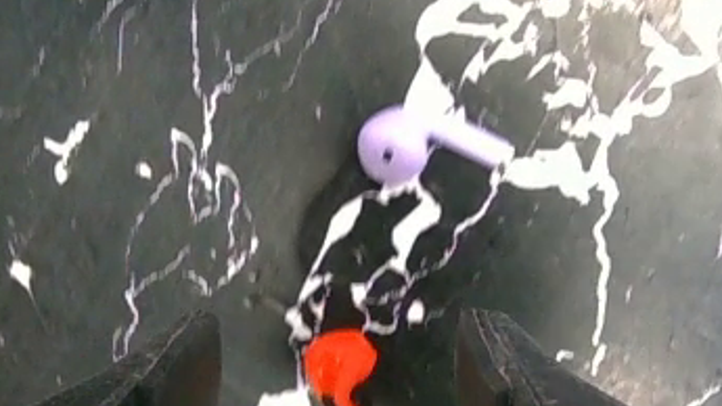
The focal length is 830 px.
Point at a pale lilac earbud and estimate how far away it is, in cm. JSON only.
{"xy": [396, 141], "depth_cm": 17.5}
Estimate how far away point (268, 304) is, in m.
0.20
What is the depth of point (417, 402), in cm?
19.7
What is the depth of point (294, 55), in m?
0.18
